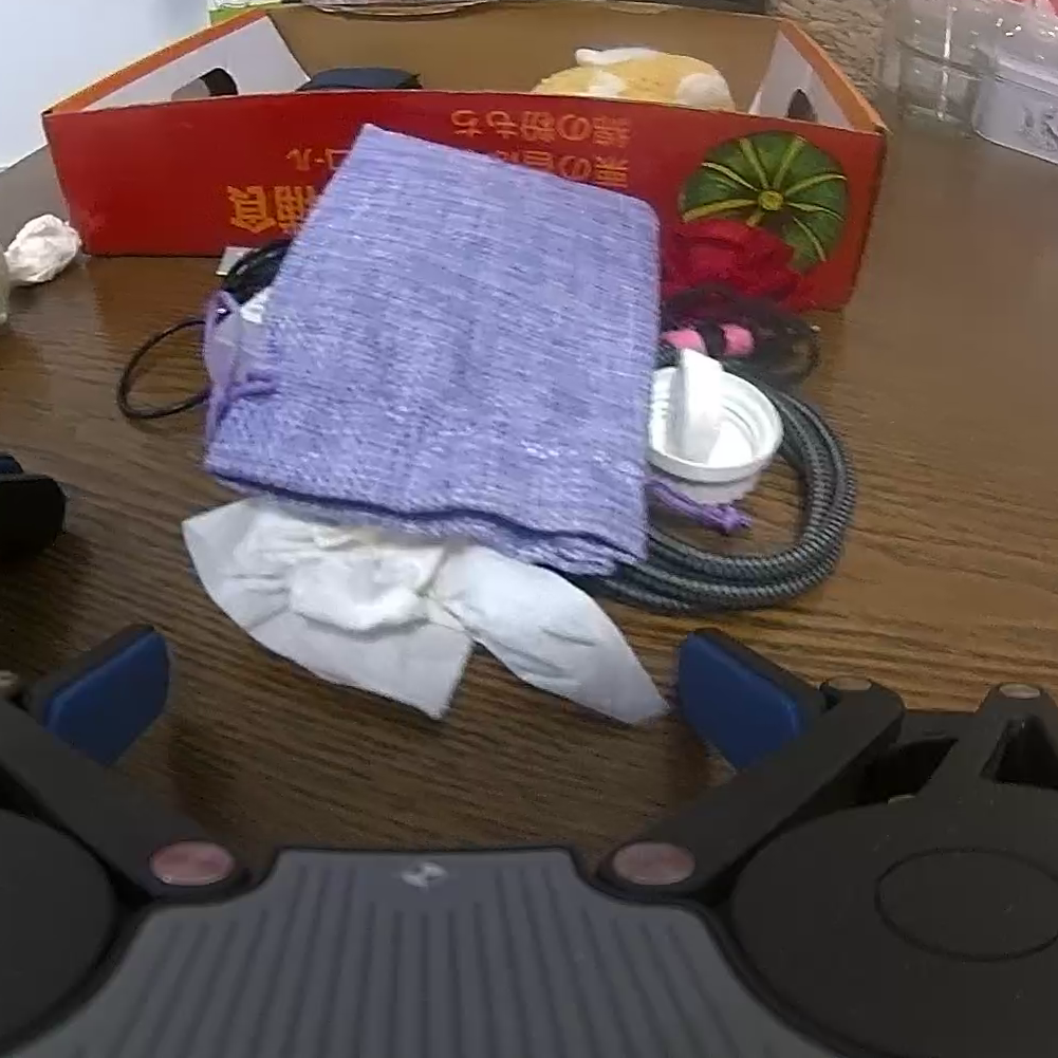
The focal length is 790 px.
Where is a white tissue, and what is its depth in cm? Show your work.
Pixel: (381, 611)
Edge pixels: (406, 703), (439, 541)
Size in pixels = √((439 − 406)² + (703 − 541)²) = 165 px
Physical size ≈ 3.4 cm
Depth = focal length × physical size / size in pixels = 790 × 3.4 / 165 = 16.3 cm
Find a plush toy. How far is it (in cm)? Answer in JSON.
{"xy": [627, 72], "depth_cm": 32.0}
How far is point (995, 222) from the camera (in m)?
0.328
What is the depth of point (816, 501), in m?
0.180
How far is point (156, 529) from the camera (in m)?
0.201
